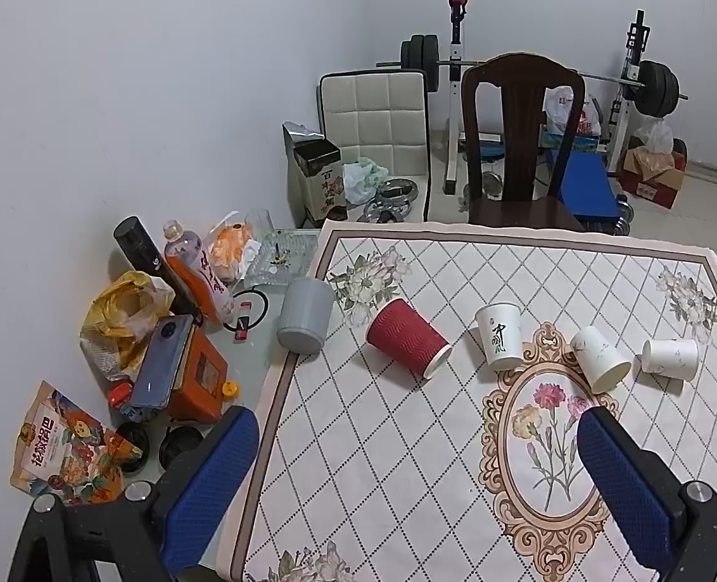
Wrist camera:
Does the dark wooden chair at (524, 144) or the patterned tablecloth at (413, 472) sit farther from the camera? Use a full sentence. Given the dark wooden chair at (524, 144) and the patterned tablecloth at (413, 472), the farther one from the lens is the dark wooden chair.
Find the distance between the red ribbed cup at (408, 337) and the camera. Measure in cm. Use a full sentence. The z-distance from the camera to the red ribbed cup at (408, 337) is 54.4 centimeters.
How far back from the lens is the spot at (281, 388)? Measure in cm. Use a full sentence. From the viewpoint of this photo, the spot at (281, 388) is 60.0 centimeters away.
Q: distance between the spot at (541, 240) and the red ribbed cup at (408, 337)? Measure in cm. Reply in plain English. Straight-line distance, the spot at (541, 240) to the red ribbed cup at (408, 337): 38.0 centimeters.
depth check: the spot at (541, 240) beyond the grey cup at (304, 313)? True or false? true
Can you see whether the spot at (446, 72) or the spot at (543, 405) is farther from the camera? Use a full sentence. For the spot at (446, 72) versus the spot at (543, 405), the deeper object is the spot at (446, 72).
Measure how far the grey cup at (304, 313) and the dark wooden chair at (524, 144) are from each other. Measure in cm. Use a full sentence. The grey cup at (304, 313) and the dark wooden chair at (524, 144) are 100.1 centimeters apart.
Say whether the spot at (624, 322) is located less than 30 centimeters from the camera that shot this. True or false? false
